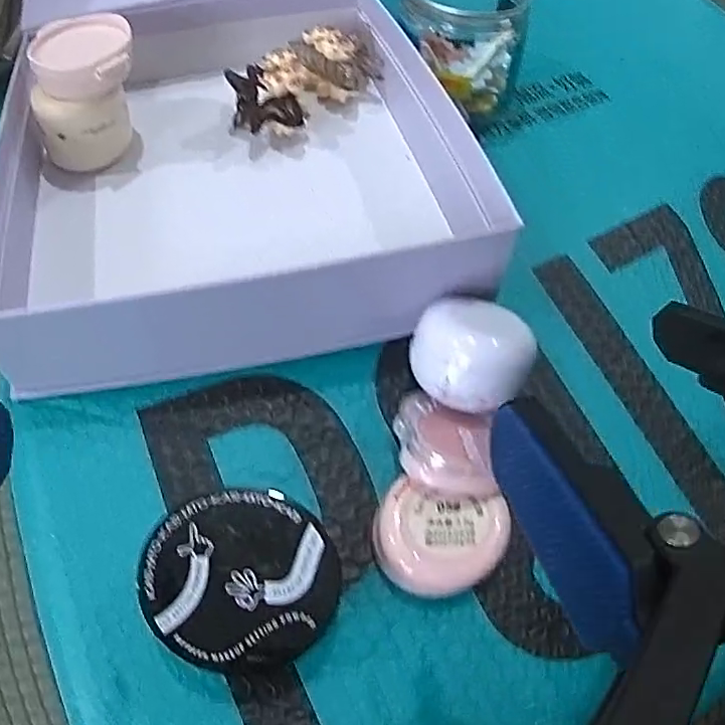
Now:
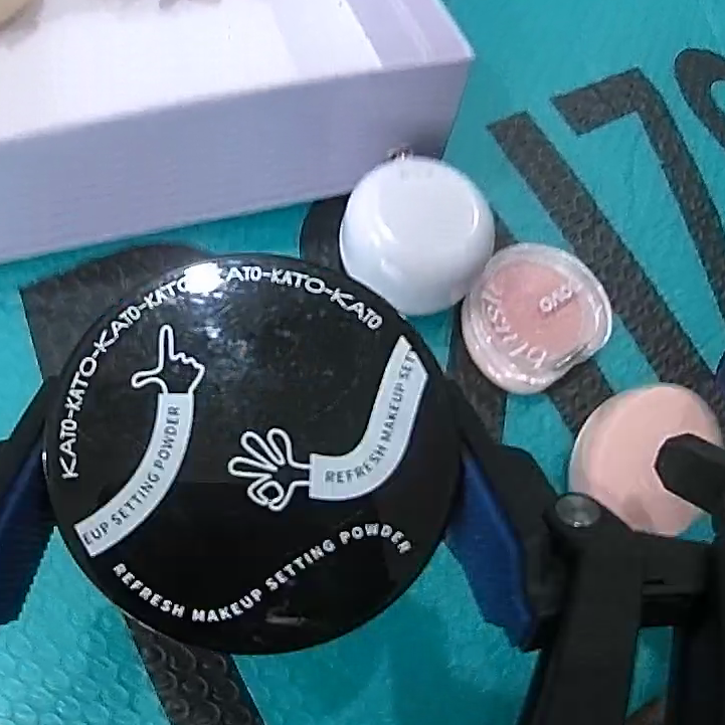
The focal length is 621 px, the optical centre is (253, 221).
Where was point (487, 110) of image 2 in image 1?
[532, 254]
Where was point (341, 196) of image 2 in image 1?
[408, 335]
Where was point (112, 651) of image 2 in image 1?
[215, 710]
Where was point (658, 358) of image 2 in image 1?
[673, 463]
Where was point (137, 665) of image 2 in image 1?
[236, 719]
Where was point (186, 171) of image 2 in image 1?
[286, 320]
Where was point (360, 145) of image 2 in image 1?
[428, 296]
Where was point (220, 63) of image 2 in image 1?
[305, 215]
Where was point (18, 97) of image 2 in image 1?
[127, 238]
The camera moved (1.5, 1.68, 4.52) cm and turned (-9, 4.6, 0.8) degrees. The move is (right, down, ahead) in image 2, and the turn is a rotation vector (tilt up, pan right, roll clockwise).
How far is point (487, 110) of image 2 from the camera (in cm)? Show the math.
In image 1: (532, 254)
Lens distortion: too large to triangulate
Estimated depth ≈ 25.5 cm
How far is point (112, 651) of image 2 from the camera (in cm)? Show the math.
In image 1: (215, 710)
Lens distortion: too large to triangulate
Estimated depth ≈ 14.6 cm
